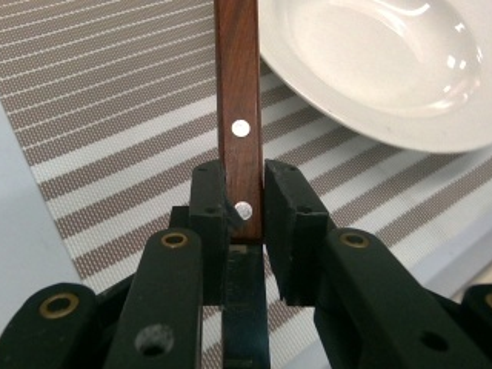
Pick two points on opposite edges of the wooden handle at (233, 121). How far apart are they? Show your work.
Real span ≈ 1.2 cm
Edges: (219, 122), (259, 120)
Span in pixels = √((259 − 219)² + (122 − 120)²) = 40 px
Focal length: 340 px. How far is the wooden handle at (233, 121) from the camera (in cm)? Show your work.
Depth = focal length × real span ÷ span in pixels = 340 × 1.2 ÷ 40 = 10.2 cm
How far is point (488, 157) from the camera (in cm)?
23.4
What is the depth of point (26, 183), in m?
0.176
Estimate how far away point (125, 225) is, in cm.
17.5
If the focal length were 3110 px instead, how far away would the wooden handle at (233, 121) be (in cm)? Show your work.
Depth = focal length × real span ÷ span in pixels = 3110 × 1.2 ÷ 40 = 93.3 cm
